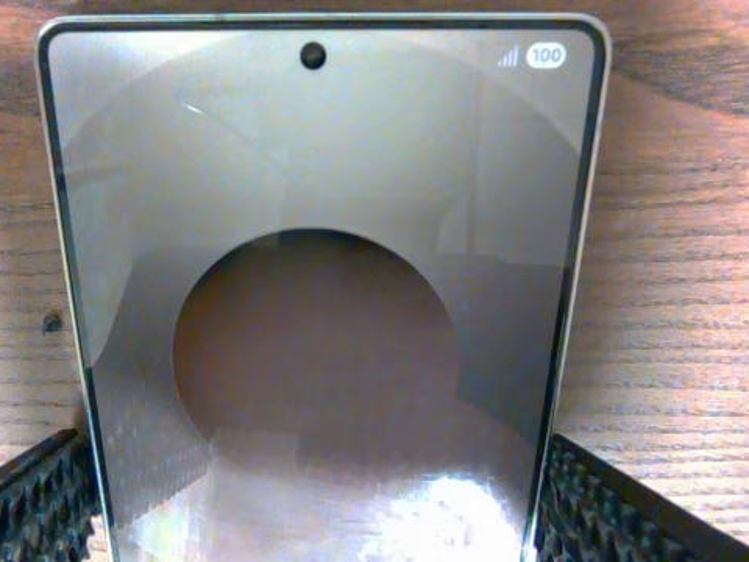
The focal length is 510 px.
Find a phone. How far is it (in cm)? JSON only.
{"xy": [325, 166], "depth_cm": 7.5}
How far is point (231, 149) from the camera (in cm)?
7.5
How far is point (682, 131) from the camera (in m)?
0.08
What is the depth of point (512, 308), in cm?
8.2
